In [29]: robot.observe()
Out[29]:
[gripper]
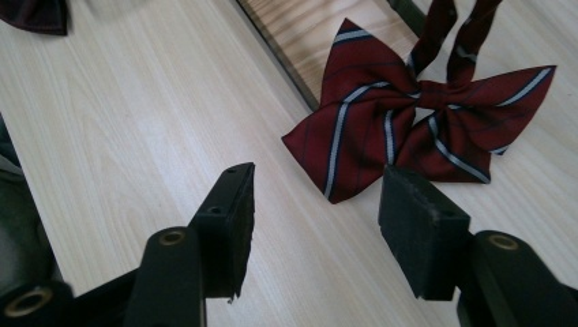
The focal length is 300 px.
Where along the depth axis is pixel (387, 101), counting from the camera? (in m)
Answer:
approximately 0.181 m
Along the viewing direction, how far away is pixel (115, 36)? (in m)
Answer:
approximately 0.262 m
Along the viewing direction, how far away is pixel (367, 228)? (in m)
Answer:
approximately 0.208 m
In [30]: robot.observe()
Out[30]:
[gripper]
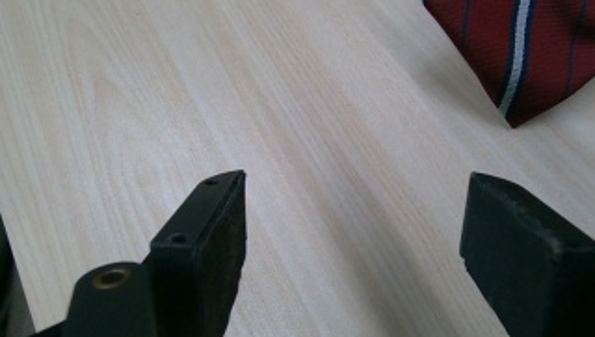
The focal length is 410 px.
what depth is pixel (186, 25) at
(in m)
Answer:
approximately 0.199 m
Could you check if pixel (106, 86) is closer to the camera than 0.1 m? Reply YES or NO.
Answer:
NO
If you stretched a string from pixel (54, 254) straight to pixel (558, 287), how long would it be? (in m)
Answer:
approximately 0.192 m
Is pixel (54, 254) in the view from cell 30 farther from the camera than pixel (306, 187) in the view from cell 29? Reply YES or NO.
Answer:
NO
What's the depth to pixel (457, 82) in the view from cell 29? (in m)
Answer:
approximately 0.172 m
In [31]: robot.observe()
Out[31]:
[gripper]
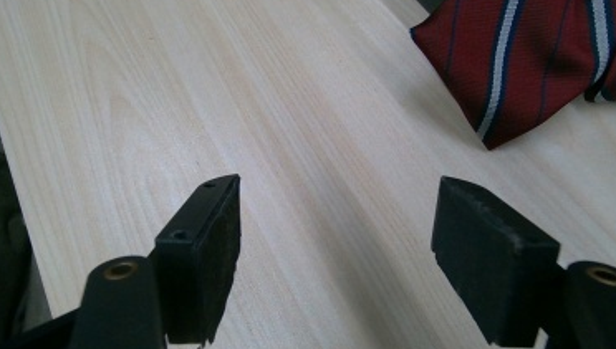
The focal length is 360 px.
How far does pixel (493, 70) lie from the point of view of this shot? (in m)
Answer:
approximately 0.140 m
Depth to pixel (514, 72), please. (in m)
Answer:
approximately 0.140 m
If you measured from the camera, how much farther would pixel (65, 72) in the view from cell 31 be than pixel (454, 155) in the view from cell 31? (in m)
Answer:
approximately 0.047 m
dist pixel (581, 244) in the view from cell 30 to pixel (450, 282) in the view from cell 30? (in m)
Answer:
approximately 0.084 m
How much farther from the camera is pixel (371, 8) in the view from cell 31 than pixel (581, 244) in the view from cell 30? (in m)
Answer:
0.118 m
